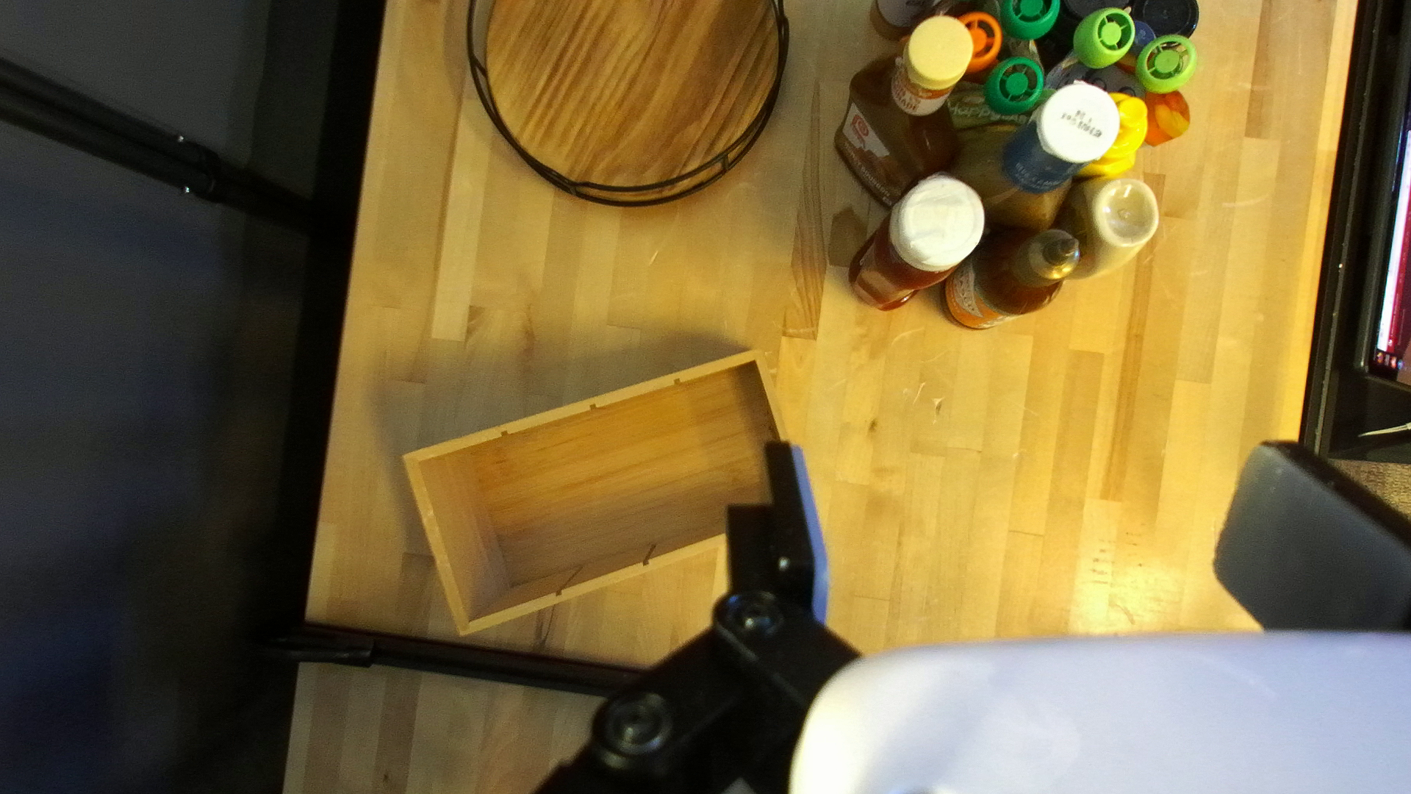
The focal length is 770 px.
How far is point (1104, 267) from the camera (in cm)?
50.2
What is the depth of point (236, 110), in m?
0.707
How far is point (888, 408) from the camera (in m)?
0.613
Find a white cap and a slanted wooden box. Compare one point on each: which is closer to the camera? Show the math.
White cap: pixel (938, 213), depth ≈ 46.5 cm
Slanted wooden box: pixel (575, 495), depth ≈ 61.4 cm
Depths: 46.5 < 61.4
Answer: white cap
